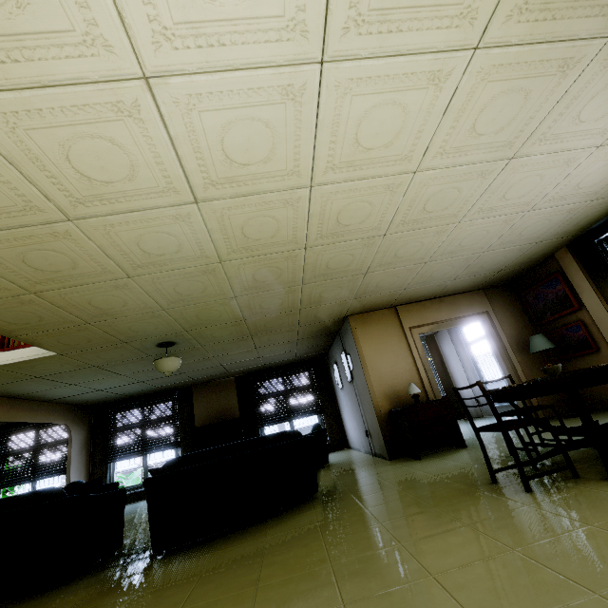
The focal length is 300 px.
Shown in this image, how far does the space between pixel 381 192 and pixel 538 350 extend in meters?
4.98

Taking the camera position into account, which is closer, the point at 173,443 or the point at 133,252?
the point at 133,252

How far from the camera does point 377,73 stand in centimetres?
192

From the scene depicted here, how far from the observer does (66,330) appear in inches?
166

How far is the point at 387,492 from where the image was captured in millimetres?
3455

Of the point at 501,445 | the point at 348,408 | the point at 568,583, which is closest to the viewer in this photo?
the point at 568,583

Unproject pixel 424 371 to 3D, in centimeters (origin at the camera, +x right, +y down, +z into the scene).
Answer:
(237, 134, 599)

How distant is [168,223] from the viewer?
2740mm

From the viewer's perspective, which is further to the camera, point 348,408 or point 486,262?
point 348,408

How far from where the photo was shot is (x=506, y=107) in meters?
2.38

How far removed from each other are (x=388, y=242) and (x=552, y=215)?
2440 mm

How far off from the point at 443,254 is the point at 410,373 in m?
2.54

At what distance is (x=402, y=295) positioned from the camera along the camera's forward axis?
603 cm

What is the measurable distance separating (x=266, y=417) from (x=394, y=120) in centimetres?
871

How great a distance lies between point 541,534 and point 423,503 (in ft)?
3.76

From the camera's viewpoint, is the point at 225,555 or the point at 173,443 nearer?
the point at 225,555

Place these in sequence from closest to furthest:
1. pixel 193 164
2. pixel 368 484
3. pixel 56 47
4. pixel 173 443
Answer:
pixel 56 47 < pixel 193 164 < pixel 368 484 < pixel 173 443

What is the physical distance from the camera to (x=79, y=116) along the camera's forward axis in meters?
1.77

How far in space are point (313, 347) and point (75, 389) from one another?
5.77 meters

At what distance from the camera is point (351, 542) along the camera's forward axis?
2.33 meters

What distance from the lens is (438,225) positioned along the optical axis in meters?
3.82

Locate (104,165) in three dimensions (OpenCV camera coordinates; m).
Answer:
(-1.37, -0.95, 2.09)

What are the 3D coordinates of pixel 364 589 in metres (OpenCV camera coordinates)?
(0.33, 1.57, 1.68)
